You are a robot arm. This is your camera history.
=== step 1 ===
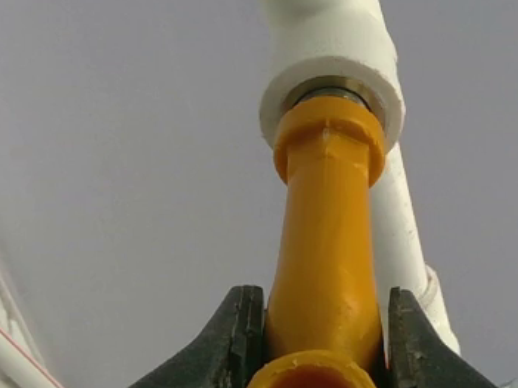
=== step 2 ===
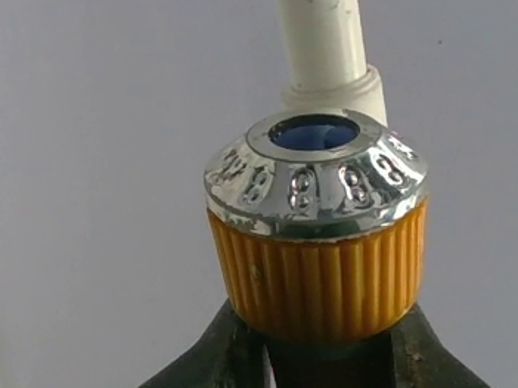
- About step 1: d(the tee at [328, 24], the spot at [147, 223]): 20 in.
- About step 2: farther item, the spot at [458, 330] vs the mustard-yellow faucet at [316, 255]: The spot at [458, 330].
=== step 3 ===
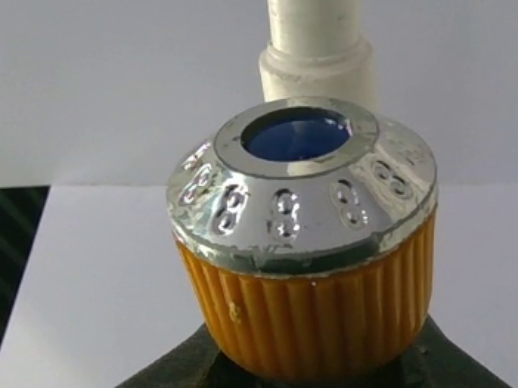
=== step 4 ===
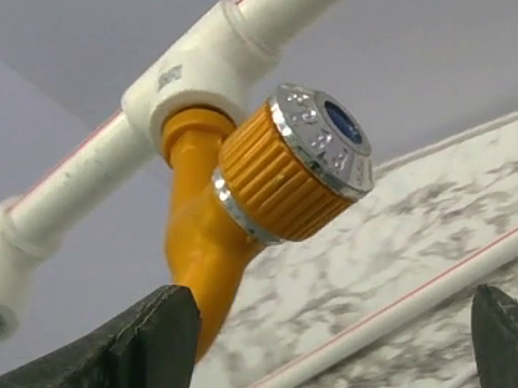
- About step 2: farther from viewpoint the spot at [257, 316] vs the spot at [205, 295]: The spot at [205, 295].
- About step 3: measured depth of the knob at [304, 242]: 3 in.
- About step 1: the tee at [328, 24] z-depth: 7 in.
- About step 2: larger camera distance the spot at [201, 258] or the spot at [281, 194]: The spot at [201, 258].
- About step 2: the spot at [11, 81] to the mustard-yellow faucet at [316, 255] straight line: 24 in.
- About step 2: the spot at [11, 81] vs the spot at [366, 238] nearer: The spot at [366, 238].
